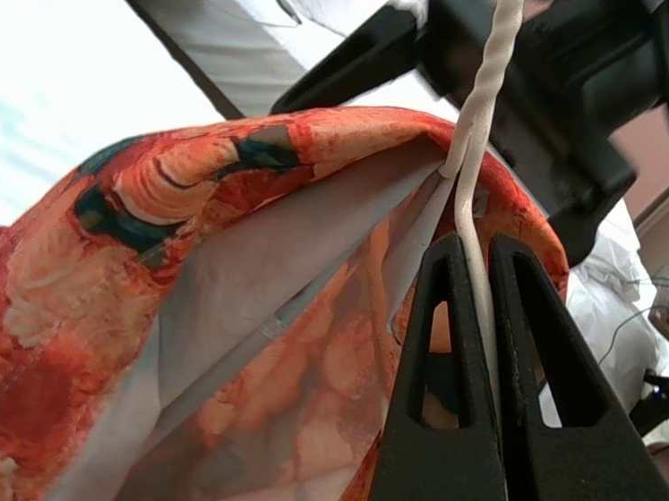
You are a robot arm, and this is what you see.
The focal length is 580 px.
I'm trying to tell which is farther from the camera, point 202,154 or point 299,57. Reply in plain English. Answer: Between point 299,57 and point 202,154, the one that lies farther from the camera is point 299,57.
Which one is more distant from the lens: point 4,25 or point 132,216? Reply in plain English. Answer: Seen from the camera, of point 4,25 and point 132,216 the further one is point 4,25.
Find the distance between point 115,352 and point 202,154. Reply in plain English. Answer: The real-world distance between point 115,352 and point 202,154 is approximately 2.0 inches.
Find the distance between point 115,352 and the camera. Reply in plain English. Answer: Seen from the camera, point 115,352 lies at a depth of 5.7 inches.
